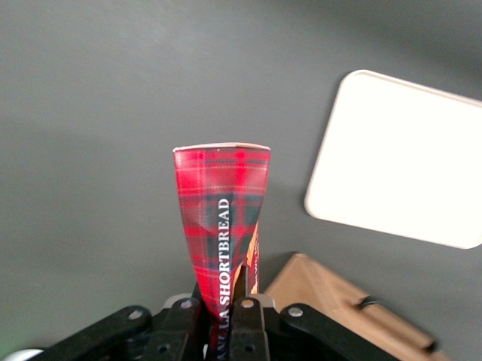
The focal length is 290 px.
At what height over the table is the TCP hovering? 36 centimetres
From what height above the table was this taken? 51 centimetres
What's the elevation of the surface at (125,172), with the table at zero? 0 centimetres
